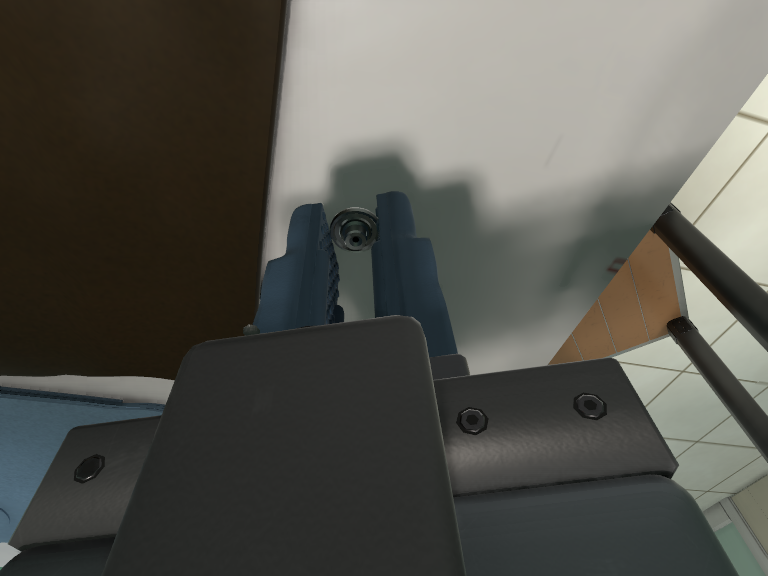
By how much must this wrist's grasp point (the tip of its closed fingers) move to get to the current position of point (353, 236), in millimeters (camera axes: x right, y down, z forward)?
(0, 2, -8)

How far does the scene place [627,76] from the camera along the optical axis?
216mm

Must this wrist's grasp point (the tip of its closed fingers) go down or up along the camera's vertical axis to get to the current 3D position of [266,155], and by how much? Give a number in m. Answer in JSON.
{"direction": "up", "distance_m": 0.045}

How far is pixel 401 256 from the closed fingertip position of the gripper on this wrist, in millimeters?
43

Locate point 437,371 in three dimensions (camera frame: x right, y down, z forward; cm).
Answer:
(1.0, 1.6, 8.6)

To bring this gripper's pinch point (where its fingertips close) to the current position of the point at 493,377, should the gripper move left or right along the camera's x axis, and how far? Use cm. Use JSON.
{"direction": "right", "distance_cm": 2.8}

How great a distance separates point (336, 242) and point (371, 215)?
1.6cm

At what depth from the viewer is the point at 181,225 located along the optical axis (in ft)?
0.80

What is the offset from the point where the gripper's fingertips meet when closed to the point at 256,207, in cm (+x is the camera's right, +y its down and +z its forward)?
(-5.8, -2.3, 7.9)

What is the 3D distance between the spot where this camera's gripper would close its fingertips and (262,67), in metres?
0.09

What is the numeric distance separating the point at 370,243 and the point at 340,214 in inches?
0.62

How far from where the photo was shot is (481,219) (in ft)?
0.87

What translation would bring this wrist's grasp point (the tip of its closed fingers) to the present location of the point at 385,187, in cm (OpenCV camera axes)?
(1.1, -3.6, 9.0)

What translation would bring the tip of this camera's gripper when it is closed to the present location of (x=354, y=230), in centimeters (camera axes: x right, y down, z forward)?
(0.0, 0.0, -0.9)

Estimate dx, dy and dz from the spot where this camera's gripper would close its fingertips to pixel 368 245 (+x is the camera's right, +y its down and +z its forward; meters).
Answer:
(0.004, 0.004, 0.002)

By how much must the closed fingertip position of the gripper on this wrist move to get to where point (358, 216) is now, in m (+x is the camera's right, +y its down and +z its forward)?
(0.001, -0.005, -0.006)

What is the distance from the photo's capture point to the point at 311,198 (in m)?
0.25

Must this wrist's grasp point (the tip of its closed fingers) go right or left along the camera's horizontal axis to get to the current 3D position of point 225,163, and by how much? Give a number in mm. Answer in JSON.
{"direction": "left", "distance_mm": 69}

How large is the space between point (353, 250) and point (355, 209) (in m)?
0.02

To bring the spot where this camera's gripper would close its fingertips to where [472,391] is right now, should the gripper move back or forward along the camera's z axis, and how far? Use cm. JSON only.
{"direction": "back", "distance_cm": 8.5}
